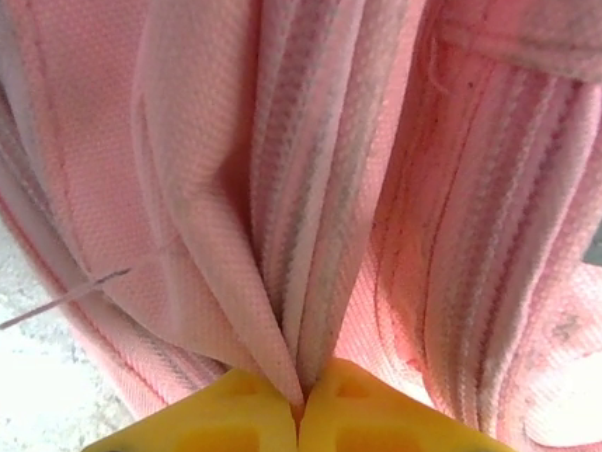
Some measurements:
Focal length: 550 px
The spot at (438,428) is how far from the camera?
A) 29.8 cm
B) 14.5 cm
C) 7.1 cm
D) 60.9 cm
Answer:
C)
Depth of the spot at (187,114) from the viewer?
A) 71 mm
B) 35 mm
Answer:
A)
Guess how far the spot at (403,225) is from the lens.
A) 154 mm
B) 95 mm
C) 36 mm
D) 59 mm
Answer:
B)
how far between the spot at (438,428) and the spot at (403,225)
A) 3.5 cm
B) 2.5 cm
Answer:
A)
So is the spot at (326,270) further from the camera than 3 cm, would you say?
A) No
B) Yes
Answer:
B)
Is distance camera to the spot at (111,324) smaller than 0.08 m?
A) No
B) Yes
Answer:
A)
